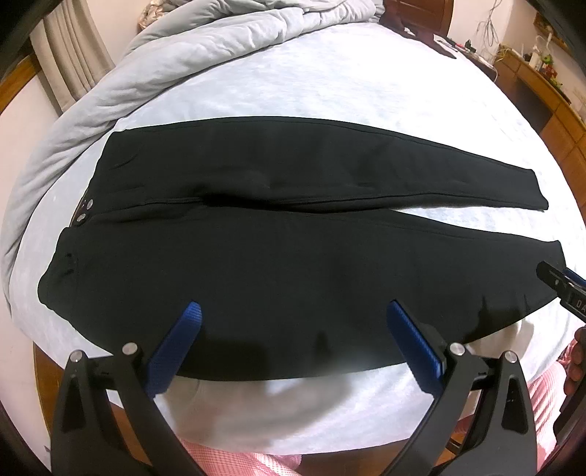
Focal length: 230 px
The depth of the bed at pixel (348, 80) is 39.0 centimeters.
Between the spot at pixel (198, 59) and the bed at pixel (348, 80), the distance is 35.0 centimeters.
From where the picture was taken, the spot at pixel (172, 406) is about 15.0 centimeters away.
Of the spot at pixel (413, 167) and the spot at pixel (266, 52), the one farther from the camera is the spot at pixel (266, 52).
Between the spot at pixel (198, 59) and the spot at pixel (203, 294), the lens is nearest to the spot at pixel (203, 294).
